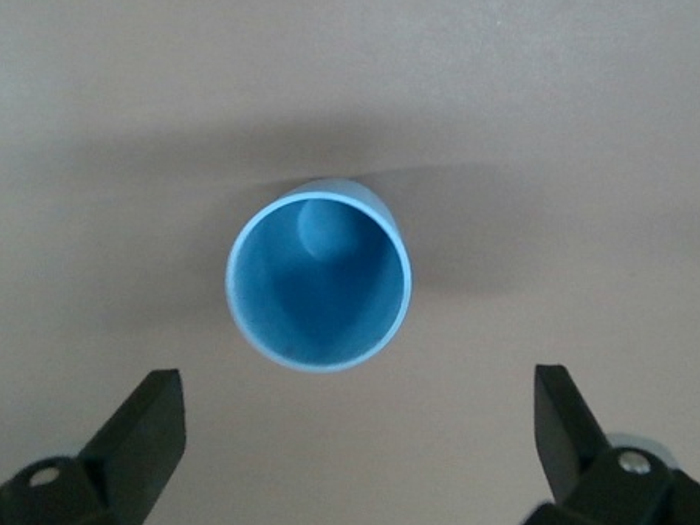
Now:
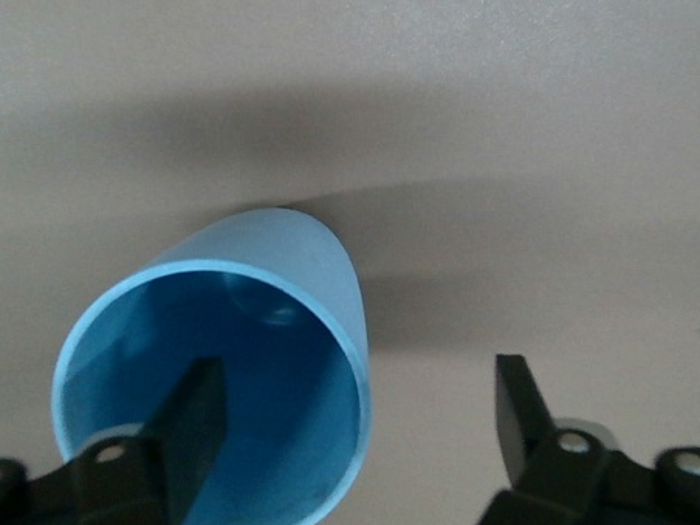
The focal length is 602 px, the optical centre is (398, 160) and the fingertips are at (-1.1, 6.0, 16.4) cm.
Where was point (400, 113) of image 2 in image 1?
[421, 120]
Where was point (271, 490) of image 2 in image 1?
[347, 338]
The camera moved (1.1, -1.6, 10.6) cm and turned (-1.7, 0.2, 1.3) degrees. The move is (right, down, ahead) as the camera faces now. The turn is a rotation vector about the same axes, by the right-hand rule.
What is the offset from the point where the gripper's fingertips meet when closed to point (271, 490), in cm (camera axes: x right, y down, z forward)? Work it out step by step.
In image 1: (347, 338)
Lens distortion: small
Without the rotation = (347, 338) rotated by (1.7, -0.2, -1.3) degrees = (349, 320)
Parallax in y = 320 - 490 = -170 px
Pixels from centre = 320 - 160 = 160 px
Depth = (focal length * move down - pixels from centre * move ahead) / parallax = (602 * (-1.6) - 160 * 10.6) / (-170) = (-963.2 - 1696) / (-170) = -2659.2 / (-170) = 15.6 cm
Right of the camera = (x - centre x) * depth / focal length = (271 - 398) * 15.6 / 602 = -3.3 cm
Down from the camera = (y - centre y) * depth / focal length = (490 - 160) * 15.6 / 602 = 8.6 cm
Offset = (right, down, depth) - fingertips = (-3.3, 8.6, 15.6) - (-1.1, 6.0, 16.4) = (-2.2, 2.6, -0.8) cm
Between the fingers? no
